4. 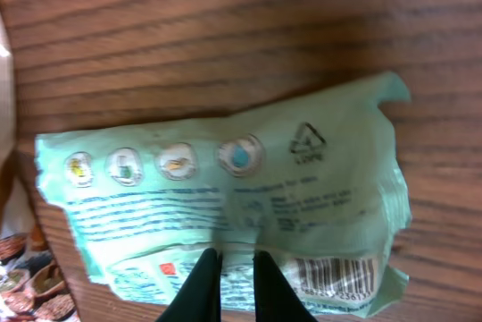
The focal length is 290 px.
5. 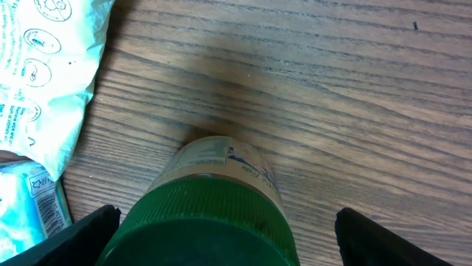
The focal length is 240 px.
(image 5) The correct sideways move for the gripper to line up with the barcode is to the left.
